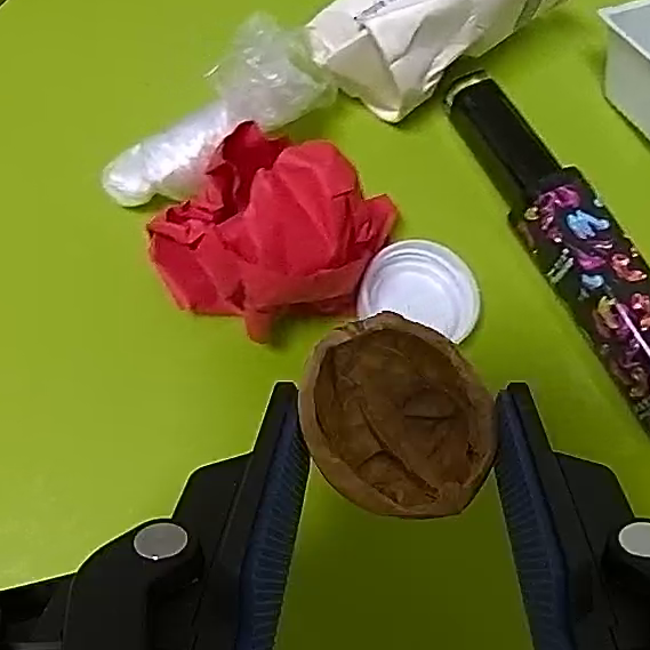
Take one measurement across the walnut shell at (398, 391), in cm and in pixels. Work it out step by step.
True span ≈ 3.5 cm
Edges: (398, 315), (398, 519)
Apparent span = 519 − 315 = 204 px
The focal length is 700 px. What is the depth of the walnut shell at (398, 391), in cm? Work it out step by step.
Distance = focal length × true span ÷ apparent span = 700 × 3.5 ÷ 204 = 12.0 cm
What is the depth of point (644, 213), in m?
0.227
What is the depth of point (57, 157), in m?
0.201
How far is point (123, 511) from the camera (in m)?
0.155
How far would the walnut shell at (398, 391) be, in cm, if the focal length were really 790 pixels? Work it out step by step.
Distance = focal length × true span ÷ apparent span = 790 × 3.5 ÷ 204 = 13.6 cm
